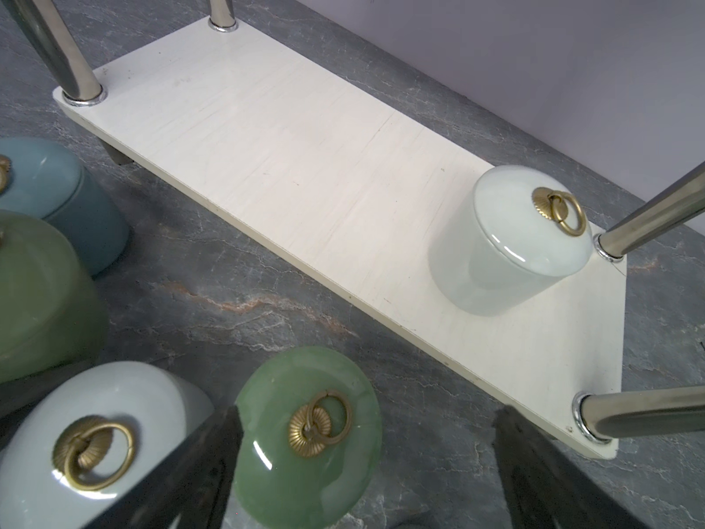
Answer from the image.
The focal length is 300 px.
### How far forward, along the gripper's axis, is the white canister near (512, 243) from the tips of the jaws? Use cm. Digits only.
8.5

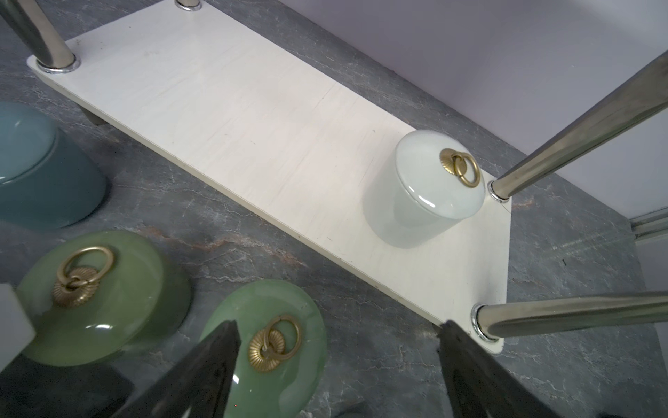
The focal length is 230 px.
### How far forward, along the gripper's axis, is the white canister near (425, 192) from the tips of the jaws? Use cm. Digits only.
8.4

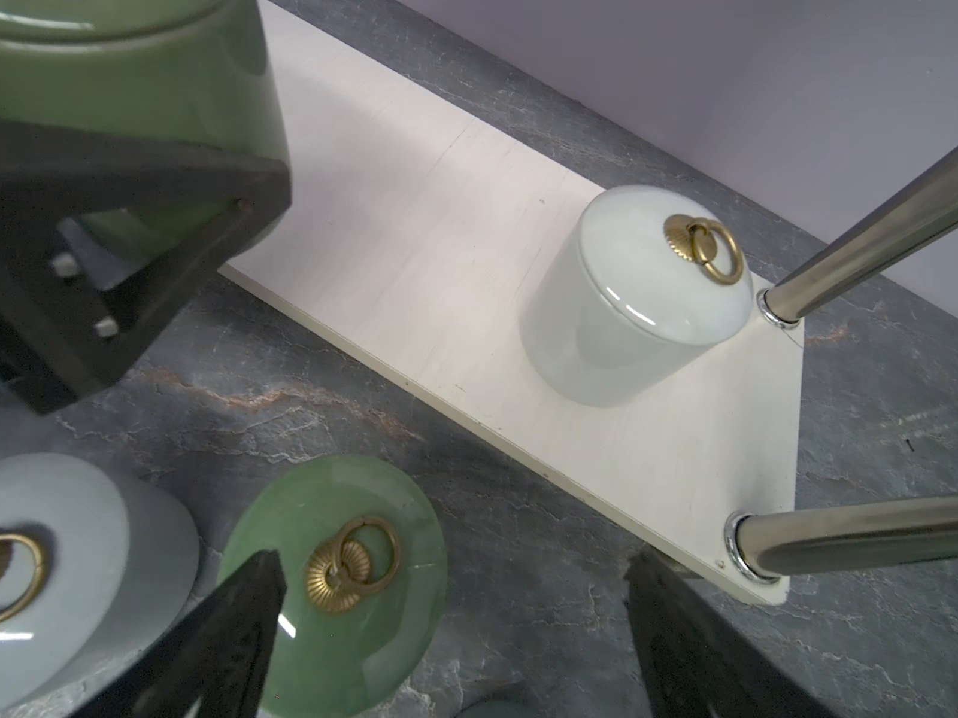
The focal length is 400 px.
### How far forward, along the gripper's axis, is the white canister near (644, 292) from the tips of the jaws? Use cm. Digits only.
7.9

